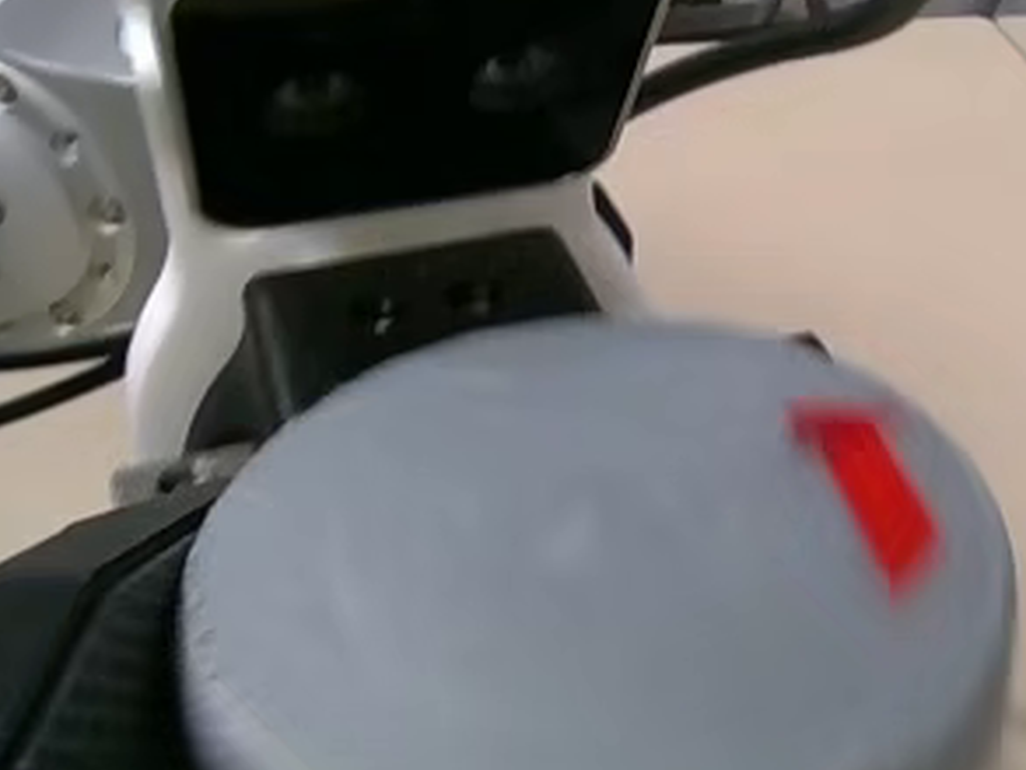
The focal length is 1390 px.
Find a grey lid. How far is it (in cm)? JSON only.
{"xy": [562, 677], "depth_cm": 7.4}
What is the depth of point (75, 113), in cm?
19.7
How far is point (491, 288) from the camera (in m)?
0.14
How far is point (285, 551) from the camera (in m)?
0.08
